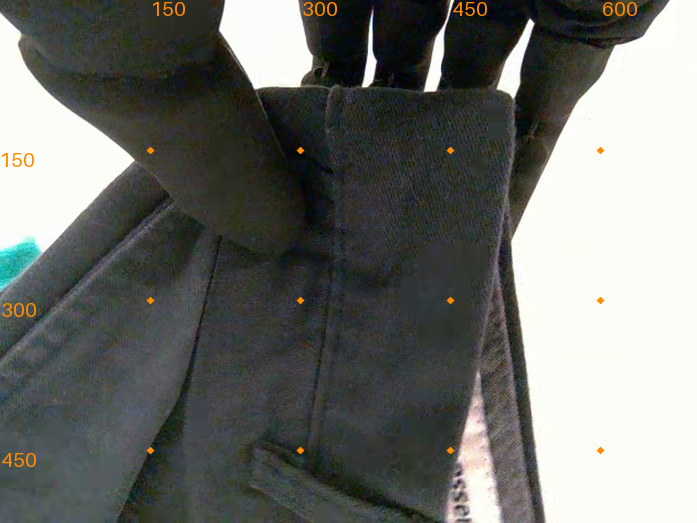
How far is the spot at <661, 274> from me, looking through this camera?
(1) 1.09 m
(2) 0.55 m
(2)
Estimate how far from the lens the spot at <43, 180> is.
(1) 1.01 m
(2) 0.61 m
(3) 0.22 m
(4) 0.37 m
(2)
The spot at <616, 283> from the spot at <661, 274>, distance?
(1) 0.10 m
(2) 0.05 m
(2)
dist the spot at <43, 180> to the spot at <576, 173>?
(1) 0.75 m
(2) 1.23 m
(1)
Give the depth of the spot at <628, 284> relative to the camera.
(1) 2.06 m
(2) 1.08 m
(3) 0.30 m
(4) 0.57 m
(4)
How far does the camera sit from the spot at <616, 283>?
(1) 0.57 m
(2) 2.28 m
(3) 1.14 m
(1)
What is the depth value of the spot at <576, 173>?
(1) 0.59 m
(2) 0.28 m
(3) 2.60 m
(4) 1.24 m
(1)
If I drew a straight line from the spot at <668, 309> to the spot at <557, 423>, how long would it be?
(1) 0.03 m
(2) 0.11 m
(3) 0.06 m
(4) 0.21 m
(4)
